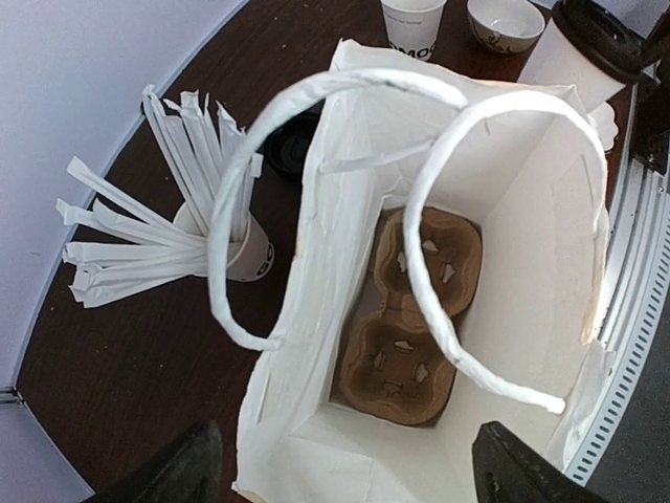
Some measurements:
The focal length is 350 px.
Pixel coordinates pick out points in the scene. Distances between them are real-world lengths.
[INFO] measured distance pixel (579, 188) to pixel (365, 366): 26.3 centimetres.
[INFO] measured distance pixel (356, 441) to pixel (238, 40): 62.2 centimetres.
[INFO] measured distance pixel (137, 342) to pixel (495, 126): 47.9 centimetres.
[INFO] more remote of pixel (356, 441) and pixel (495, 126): Pixel (356, 441).
